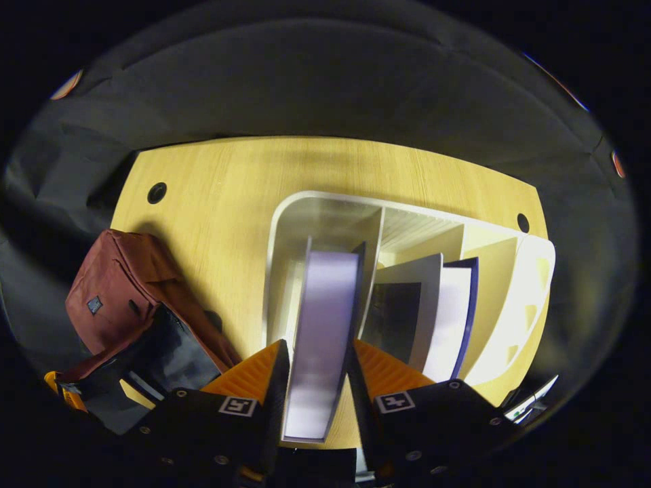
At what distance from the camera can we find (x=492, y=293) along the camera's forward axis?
0.661ft

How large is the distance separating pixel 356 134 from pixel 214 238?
0.337m

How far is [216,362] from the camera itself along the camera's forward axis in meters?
0.234

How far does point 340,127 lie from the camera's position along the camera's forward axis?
13.15 inches

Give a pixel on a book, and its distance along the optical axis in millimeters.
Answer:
(321, 332), 127 millimeters

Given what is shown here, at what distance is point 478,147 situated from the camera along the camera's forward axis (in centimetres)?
29.6

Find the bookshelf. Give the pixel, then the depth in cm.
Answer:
(308, 210), 19.2 cm

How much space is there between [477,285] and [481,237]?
124mm

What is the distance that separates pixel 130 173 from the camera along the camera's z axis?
35.7 cm

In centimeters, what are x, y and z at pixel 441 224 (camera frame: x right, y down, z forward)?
(11.2, -2.1, 18.9)

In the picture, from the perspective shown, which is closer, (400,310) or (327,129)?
(400,310)

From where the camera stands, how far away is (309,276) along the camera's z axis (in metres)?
0.134

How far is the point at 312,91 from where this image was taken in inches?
8.22

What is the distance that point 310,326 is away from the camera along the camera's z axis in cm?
12.8

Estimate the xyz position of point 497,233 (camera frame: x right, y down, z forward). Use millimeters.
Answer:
(183, -14, 179)

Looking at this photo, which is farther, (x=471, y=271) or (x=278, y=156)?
(x=278, y=156)

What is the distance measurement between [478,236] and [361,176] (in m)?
0.245

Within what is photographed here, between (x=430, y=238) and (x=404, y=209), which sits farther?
(x=430, y=238)

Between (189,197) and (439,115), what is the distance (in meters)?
0.450
